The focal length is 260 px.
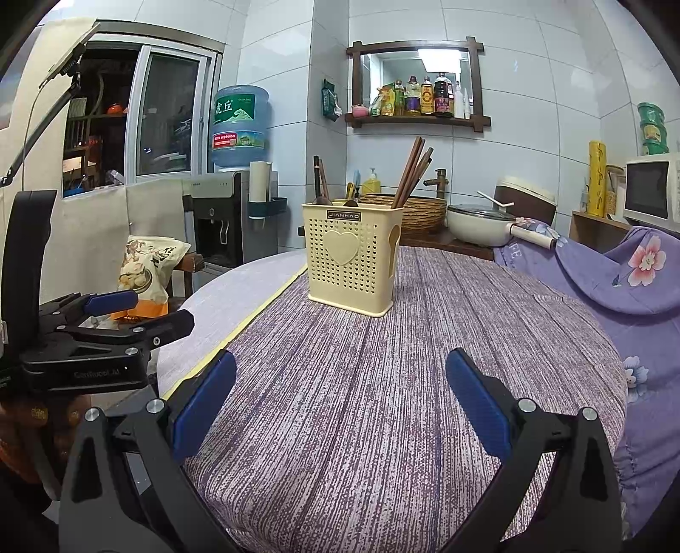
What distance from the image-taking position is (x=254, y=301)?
0.419 m

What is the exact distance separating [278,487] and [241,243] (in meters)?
1.024

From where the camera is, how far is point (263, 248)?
1182 millimetres

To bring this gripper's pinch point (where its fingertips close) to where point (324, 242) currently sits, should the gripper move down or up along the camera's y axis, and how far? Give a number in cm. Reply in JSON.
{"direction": "up", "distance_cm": 8.4}

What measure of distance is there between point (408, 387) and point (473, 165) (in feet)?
4.099

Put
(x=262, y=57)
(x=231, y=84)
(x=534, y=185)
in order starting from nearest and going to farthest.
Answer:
(x=534, y=185) < (x=262, y=57) < (x=231, y=84)

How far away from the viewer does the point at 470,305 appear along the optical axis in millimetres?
410

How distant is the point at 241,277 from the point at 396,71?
4.577ft

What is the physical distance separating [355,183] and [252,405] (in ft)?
4.454

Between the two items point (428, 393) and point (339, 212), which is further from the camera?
point (339, 212)

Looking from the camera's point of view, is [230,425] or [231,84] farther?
[231,84]

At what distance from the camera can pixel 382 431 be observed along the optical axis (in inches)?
7.42

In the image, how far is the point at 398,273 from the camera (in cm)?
55.8

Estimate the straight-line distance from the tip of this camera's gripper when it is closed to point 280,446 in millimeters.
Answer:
117

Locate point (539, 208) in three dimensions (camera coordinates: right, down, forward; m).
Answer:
(0.839, -0.275, 0.833)

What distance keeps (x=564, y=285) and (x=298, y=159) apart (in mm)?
1151

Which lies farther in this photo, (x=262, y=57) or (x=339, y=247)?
(x=262, y=57)

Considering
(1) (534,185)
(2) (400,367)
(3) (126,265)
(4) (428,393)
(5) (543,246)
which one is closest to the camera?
(4) (428,393)

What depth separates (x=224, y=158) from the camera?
996mm

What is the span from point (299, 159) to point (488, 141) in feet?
3.092

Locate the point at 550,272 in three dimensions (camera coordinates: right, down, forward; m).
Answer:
(0.663, -0.007, 0.625)

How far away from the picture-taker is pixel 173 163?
1.008 metres

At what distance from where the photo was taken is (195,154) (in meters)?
1.077

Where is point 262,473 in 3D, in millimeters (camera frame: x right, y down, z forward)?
(-56, 145, 143)

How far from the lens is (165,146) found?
954mm

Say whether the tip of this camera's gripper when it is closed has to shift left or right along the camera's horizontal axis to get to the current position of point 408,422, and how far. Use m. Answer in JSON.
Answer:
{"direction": "right", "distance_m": 0.059}

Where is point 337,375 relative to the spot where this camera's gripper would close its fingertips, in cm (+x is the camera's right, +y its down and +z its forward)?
(-0.3, 6.8, 12.9)
